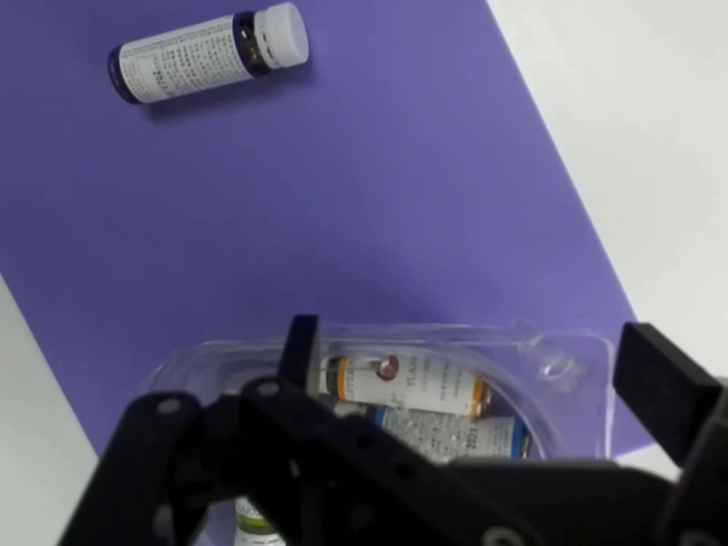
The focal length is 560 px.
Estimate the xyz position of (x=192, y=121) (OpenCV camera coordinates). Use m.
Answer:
(-0.076, -0.067, 0.247)

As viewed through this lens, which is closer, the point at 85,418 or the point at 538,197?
the point at 538,197

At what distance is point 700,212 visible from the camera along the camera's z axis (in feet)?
0.675

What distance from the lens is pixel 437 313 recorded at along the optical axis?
23.5cm

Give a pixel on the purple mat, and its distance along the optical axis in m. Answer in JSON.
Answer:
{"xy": [258, 212], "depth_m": 0.247}

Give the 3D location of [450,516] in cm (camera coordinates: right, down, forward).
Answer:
(1.1, 3.2, 7.3)

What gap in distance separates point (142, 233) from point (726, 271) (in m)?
0.246

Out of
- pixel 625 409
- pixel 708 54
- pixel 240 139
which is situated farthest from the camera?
pixel 240 139

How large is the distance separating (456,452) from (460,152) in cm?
11.7

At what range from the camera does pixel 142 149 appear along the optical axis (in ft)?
0.838

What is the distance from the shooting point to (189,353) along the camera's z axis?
26.3 cm

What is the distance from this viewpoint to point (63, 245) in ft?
0.899

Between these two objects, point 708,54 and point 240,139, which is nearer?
point 708,54

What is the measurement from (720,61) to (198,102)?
0.205m

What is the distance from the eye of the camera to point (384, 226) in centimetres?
23.5

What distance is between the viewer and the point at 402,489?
8.1cm

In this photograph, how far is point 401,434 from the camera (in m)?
0.218
